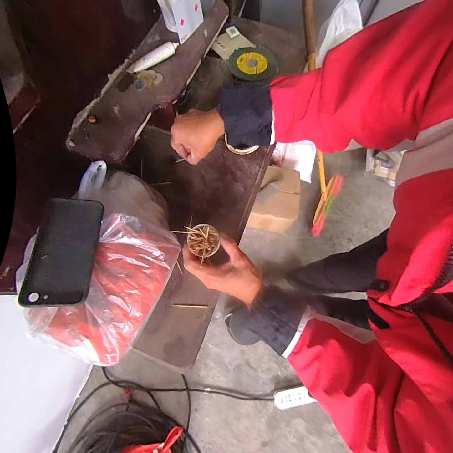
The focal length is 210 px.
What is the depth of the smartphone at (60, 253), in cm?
27.7
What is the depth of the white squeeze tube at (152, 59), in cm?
38.8
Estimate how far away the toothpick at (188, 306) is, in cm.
36.8
